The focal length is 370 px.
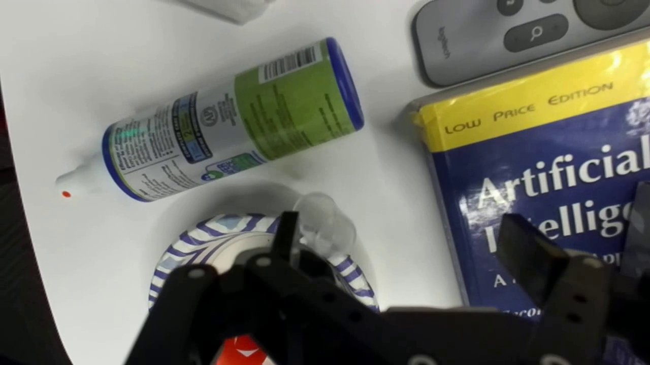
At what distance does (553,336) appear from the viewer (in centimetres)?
7.6

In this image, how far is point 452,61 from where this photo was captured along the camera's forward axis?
0.676 ft

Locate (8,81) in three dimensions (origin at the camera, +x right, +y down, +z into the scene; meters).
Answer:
(-0.210, -0.068, 0.246)

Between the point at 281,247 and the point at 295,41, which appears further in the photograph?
the point at 295,41

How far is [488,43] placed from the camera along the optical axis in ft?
0.660

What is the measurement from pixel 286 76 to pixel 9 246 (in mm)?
1537

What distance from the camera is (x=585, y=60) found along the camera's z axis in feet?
0.546

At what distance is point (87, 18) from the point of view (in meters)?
0.229

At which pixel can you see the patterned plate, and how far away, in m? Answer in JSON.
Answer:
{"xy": [190, 243], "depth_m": 0.225}

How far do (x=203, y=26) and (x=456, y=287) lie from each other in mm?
234

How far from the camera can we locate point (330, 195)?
246 mm

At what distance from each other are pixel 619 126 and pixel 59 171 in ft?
1.103

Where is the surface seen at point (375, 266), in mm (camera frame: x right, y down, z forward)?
(33, 57, 258)

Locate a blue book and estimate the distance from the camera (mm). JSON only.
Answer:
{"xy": [488, 178], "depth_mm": 187}

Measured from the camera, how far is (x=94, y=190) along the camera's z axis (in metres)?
0.225

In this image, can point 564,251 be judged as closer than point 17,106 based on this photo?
Yes

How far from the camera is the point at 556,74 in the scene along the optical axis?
0.169m

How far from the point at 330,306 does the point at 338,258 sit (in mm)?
129

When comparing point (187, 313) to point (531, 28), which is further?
point (531, 28)
